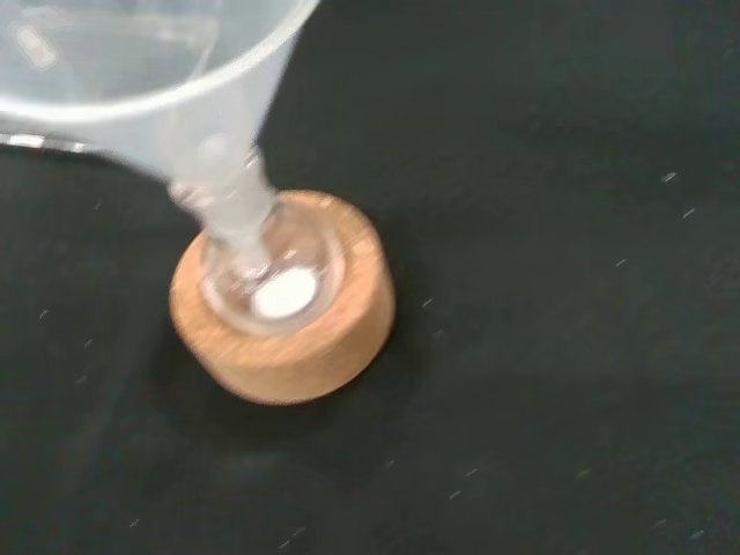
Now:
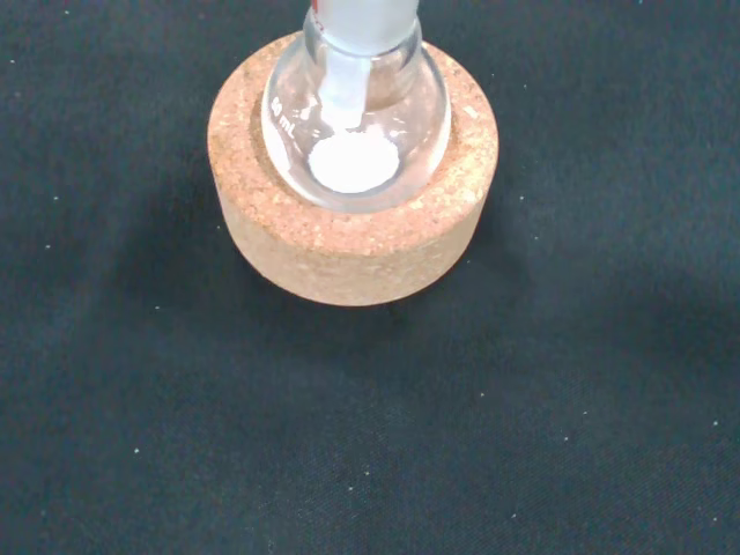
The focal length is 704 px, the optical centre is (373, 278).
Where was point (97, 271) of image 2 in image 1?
[111, 398]
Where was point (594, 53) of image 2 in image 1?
[491, 168]
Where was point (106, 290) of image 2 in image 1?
[117, 412]
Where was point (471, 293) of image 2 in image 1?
[384, 380]
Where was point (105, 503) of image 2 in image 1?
out of view
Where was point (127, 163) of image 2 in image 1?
[134, 314]
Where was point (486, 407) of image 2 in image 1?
[393, 472]
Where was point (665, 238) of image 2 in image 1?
[545, 315]
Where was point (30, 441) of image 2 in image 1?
[64, 529]
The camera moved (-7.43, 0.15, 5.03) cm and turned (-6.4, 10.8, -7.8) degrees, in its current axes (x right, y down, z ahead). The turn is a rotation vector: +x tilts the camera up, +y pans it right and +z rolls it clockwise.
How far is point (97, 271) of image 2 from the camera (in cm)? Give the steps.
In image 1: (111, 398)
Lens distortion: small
With the camera's turn undone = (111, 398) rotated by (6.4, -10.8, 7.8) degrees = (-60, 277)
Parallax in x = -60 - 97 = -157 px
Pixels from centre = -60 - 373 = -433 px
Depth = (focal length * move right - pixels from centre * move ahead) / parallax = (704 * (-7.43) - (-433) * 5.03) / (-157) = (-5230.72 - (-2177.99)) / (-157) = -3052.73 / (-157) = 19.4 cm
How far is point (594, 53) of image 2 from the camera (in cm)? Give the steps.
In image 1: (491, 168)
Lens distortion: small
With the camera's turn undone = (491, 168) rotated by (6.4, -10.8, 7.8) degrees = (378, 96)
Parallax in x = 378 - 594 = -216 px
Pixels from centre = 378 - 373 = 5 px
Depth = (focal length * move right - pixels from centre * move ahead) / parallax = (704 * (-7.43) - 5 * 5.03) / (-216) = (-5230.72 - 25.15) / (-216) = -5255.87 / (-216) = 24.3 cm
